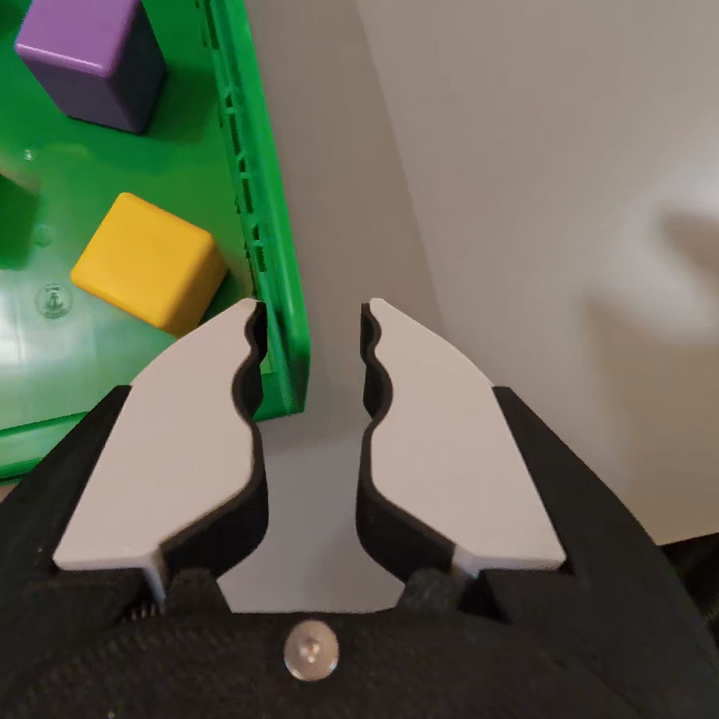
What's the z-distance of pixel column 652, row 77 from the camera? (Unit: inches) 10.1 inches
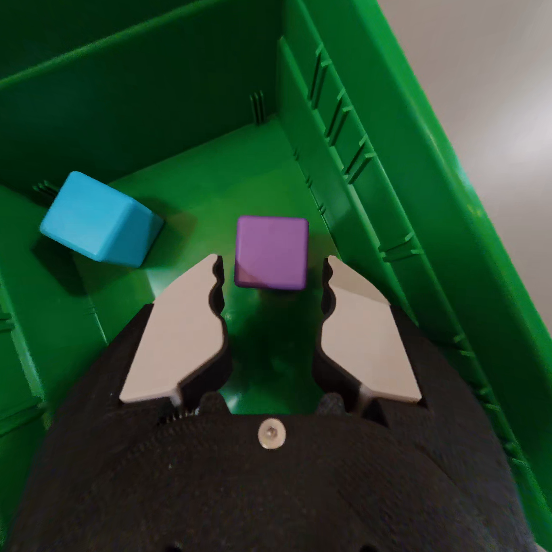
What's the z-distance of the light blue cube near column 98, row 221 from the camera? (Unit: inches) 5.2 inches
